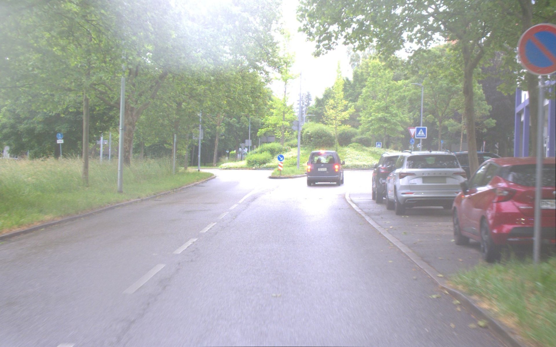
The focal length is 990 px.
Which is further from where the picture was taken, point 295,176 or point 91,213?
point 295,176

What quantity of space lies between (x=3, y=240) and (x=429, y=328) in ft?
35.9

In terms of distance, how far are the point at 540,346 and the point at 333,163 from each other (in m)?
43.5

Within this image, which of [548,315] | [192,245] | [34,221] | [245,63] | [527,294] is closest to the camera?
[548,315]

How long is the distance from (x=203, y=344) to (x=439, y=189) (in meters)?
16.7

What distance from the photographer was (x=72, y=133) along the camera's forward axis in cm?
6187

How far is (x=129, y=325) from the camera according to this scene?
29.0 feet

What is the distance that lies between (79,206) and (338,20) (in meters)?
8.52

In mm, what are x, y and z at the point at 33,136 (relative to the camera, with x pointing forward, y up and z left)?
(63474, 2169, 15528)

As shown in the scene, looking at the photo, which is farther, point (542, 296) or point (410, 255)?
point (410, 255)

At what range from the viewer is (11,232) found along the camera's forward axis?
60.7ft

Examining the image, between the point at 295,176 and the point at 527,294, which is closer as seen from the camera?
the point at 527,294

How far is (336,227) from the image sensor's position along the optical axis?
20.4 m

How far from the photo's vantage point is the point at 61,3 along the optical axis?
2426 cm

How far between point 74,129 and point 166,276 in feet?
166

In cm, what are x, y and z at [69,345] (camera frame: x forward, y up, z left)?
(790, -139, 165)

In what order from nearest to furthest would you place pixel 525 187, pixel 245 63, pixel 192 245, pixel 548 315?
pixel 548 315 → pixel 525 187 → pixel 192 245 → pixel 245 63

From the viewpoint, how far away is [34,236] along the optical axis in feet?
63.2

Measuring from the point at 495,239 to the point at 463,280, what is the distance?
242cm

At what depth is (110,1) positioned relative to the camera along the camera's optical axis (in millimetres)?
24358

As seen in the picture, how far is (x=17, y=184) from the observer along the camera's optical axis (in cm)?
2927

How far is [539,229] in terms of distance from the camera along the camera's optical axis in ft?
42.9

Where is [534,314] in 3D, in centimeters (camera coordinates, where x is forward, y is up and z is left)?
(829, -120, -216)
